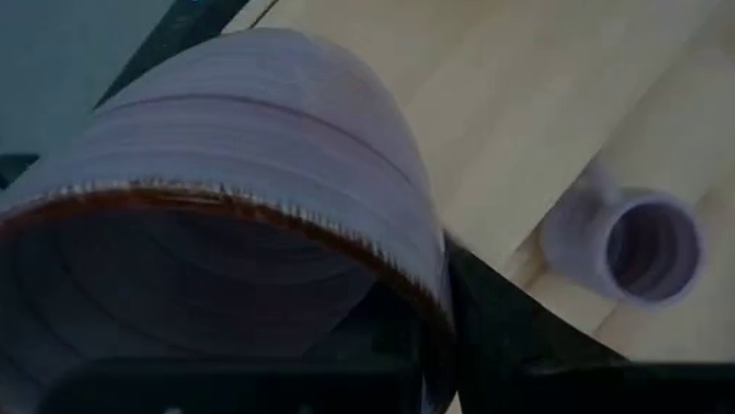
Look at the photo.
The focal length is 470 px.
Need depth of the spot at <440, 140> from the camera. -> Somewhere near 263 mm.
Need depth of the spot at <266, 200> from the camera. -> Somewhere near 68 mm.
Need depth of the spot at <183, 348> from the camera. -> Somewhere near 121 mm.
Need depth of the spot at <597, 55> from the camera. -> Somewhere near 263 mm.
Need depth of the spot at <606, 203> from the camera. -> Somewhere near 318 mm.
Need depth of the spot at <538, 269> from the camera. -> Somewhere near 413 mm.
